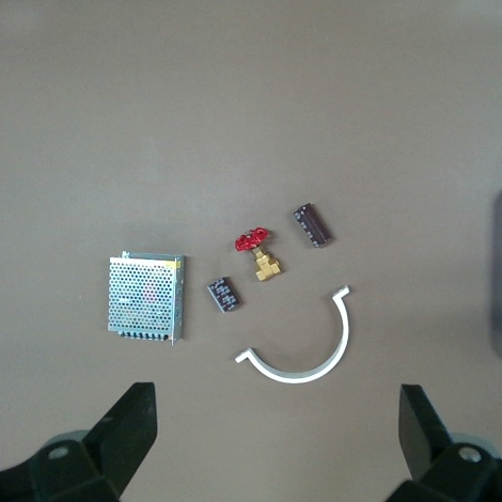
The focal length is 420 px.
- From what you can see, is the perforated metal power supply box at column 146, row 282 too wide to fit between fingers opened to 3 in?
a) Yes
b) No
- a) Yes
- From what you can see on screen, is the perforated metal power supply box at column 146, row 282 up or down from the white curved clip?
a) up
b) down
- a) up
- If the perforated metal power supply box at column 146, row 282 were picked up and set down at the white curved clip, which way would it have moved across the image: left or right?
a) left
b) right
- b) right
